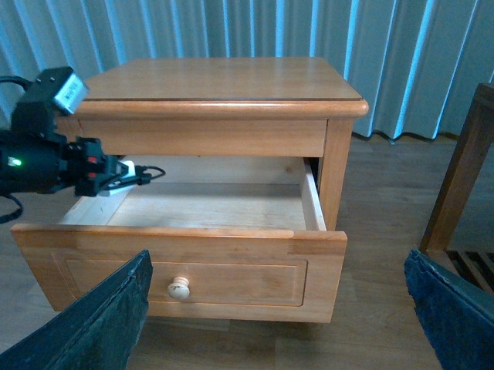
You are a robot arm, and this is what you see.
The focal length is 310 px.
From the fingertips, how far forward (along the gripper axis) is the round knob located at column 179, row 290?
Approximately 0.164 m
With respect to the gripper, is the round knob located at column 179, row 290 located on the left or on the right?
Left
